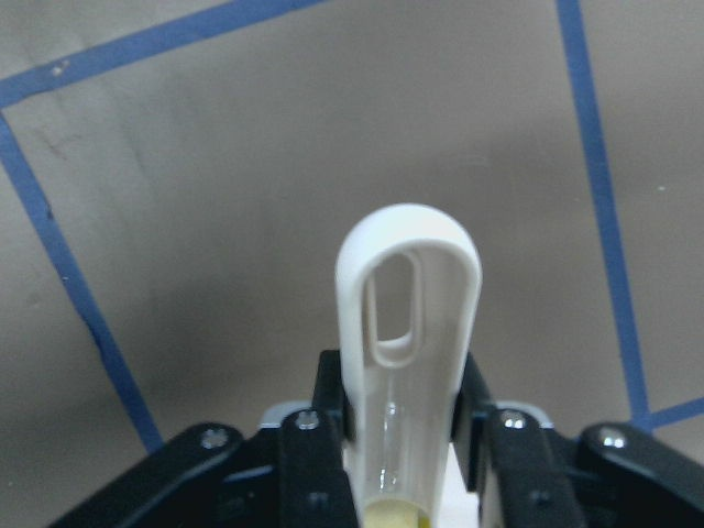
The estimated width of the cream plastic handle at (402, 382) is 3.3 cm.
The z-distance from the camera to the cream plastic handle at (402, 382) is 15.4 cm.
